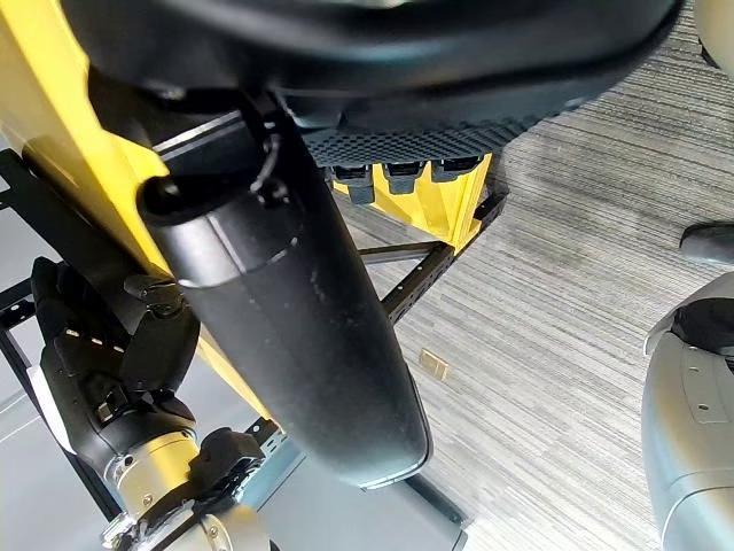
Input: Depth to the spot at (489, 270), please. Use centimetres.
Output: It's 86.0 centimetres away.
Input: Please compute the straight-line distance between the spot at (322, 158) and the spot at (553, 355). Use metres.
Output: Straight line: 0.962 metres.
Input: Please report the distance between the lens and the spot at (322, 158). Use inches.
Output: Looks like 2.9 inches.
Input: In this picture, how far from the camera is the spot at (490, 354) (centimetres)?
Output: Estimated at 101.6 centimetres.
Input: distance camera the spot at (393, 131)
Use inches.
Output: I'd estimate 2.5 inches.
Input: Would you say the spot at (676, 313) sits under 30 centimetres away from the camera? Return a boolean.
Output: false
